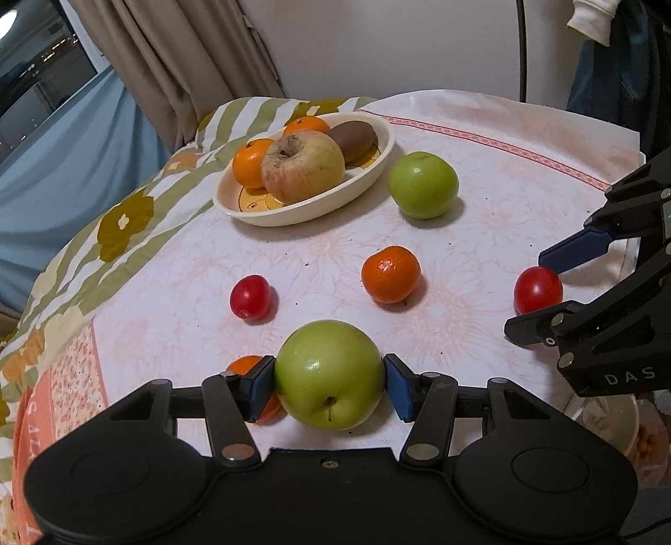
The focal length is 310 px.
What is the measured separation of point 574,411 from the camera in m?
0.115

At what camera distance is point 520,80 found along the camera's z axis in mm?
470

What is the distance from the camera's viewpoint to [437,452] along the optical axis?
2.38 inches

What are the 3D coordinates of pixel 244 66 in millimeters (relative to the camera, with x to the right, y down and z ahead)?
(-412, -1063, 1154)

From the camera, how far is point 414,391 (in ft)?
0.351

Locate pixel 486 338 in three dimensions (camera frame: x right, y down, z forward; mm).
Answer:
(90, 27, 164)

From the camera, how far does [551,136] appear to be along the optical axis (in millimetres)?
229

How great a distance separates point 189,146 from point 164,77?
33.2 cm

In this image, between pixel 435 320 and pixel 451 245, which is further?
pixel 451 245

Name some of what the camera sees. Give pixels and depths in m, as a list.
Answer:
- green apple (329, 375): 0.122 m
- tomato (537, 290): 0.144 m
- cream bowl (378, 167): 0.245 m

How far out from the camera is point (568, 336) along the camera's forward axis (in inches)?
3.97

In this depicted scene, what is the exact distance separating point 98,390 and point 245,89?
1.459 metres

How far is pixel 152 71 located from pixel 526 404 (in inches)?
54.41

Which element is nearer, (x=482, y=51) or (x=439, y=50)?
(x=482, y=51)

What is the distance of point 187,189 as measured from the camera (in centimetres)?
76.5

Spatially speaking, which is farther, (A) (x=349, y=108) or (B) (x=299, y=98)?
(B) (x=299, y=98)

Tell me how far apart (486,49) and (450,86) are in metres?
0.198

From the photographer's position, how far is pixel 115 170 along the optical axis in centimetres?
112.2
